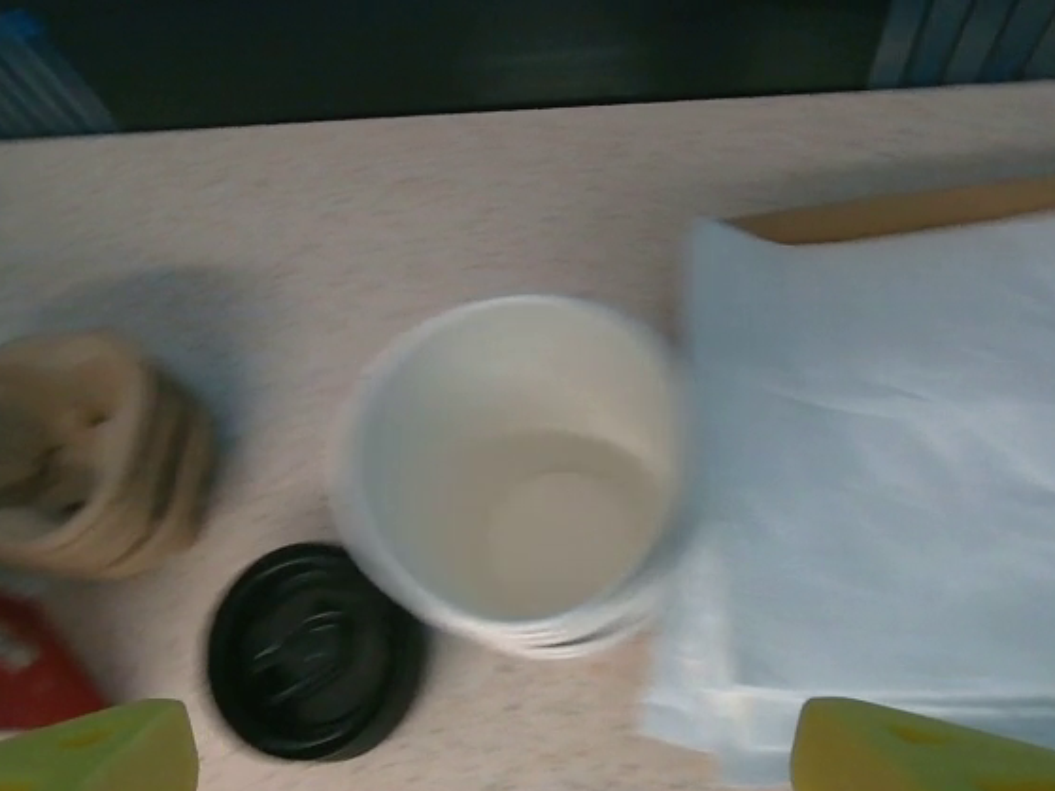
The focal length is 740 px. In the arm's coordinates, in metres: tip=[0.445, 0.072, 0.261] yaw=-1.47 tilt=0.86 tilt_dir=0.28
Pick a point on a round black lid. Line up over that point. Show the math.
Round black lid: at (316, 659)
Going straight down, the gripper lands at: (604, 750)
Error right in the picture ~ -0.119 m
Error up in the picture ~ 0.037 m
Picture right, in the arm's axes = (cos(yaw), sin(yaw)) = (cos(-1.47), sin(-1.47)) = (0.101, -0.995)
Picture up, in the arm's axes = (-sin(yaw), cos(yaw)) = (0.995, 0.101)
Move = error right * picture right + error up * picture up = -0.119 * (0.101, -0.995) + 0.037 * (0.995, 0.101) = (0.025, 0.122) m
Goal = tip + move = (0.445, 0.072) + (0.025, 0.122) = (0.470, 0.194) m
Length of the move = sqrt(0.025**2 + 0.122**2) = 0.125 m
Lined up before the move (within 0.02 m)? 0.125 >= 0.02, so no
